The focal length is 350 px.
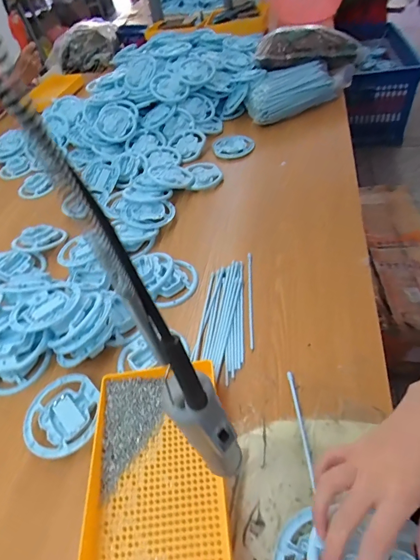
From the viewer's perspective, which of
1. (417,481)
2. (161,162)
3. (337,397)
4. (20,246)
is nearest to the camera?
(417,481)

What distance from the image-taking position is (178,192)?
755mm

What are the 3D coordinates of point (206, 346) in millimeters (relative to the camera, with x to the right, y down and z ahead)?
(-5, 95, 502)

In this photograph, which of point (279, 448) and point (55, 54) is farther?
point (55, 54)

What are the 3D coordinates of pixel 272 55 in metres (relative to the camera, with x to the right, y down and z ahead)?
(0.163, -0.588, 0.915)

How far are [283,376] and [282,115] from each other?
0.777 m

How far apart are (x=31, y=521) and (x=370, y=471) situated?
400mm

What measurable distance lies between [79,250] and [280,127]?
0.622 m

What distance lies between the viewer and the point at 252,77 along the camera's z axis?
3.078 ft

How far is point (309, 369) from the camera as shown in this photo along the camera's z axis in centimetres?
46.5

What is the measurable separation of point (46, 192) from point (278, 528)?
83.6cm

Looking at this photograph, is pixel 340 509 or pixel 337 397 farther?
pixel 337 397

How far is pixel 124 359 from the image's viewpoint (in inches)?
20.01

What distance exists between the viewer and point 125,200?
0.741 meters

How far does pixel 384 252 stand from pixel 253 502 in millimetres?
1024

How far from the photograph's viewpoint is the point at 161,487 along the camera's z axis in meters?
0.386

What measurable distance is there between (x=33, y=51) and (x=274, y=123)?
0.948 meters

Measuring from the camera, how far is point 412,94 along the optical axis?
208.1 centimetres

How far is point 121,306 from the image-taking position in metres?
0.574

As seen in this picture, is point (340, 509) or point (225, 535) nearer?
point (340, 509)

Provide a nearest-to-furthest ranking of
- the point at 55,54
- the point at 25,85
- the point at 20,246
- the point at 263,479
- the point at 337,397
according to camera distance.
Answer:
the point at 263,479
the point at 337,397
the point at 20,246
the point at 25,85
the point at 55,54

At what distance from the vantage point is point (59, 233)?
72.8 centimetres

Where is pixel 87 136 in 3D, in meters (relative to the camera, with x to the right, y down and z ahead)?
(-0.314, -0.369, 0.896)
